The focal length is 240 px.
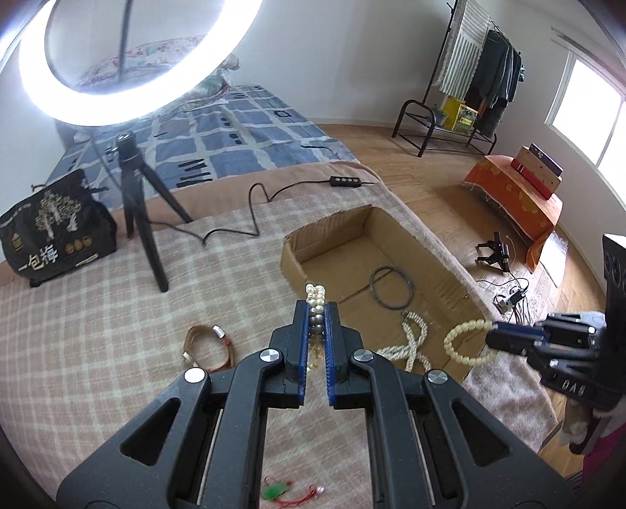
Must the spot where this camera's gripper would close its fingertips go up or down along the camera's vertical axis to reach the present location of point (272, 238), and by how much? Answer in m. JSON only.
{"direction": "up", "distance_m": 0.048}

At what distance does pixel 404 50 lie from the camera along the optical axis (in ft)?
4.345

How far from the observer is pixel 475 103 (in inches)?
62.86

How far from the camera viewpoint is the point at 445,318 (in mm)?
307

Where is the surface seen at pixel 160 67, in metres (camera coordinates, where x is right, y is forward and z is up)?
(-0.144, 0.143, 0.168)

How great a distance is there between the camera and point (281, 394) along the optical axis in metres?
0.066

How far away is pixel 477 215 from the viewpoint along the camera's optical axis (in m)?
1.220

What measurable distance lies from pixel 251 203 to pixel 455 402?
0.408 m

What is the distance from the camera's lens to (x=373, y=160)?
1.368m

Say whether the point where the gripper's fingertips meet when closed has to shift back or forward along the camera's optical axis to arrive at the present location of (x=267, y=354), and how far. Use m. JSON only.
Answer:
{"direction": "back", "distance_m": 0.051}

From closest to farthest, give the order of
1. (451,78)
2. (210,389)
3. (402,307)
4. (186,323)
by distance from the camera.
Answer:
(210,389) → (186,323) → (402,307) → (451,78)

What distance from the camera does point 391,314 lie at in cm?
30.6

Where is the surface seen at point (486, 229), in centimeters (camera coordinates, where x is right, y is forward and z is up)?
(100.3, 113.9, 10.6)

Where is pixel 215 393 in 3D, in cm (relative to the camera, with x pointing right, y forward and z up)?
(-3.3, 6.4, -4.8)

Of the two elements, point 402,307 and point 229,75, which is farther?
point 229,75

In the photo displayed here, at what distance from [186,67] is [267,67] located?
1.368 metres

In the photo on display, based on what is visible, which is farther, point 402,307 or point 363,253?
point 363,253

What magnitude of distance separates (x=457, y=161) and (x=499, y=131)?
43.31 inches

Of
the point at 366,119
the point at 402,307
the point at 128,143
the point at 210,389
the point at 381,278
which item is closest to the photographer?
the point at 210,389

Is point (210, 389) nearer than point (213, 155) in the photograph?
Yes

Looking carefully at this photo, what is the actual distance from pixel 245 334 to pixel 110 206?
39.5cm

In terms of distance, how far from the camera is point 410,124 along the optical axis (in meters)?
1.919

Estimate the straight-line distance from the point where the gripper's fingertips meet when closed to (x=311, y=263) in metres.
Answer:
0.208

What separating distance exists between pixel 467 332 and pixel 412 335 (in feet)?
0.312

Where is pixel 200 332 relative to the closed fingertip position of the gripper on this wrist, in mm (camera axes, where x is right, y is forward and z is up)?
(-130, 111, -62)

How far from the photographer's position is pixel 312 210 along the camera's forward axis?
42.2 cm

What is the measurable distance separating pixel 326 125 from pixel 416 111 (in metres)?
0.818
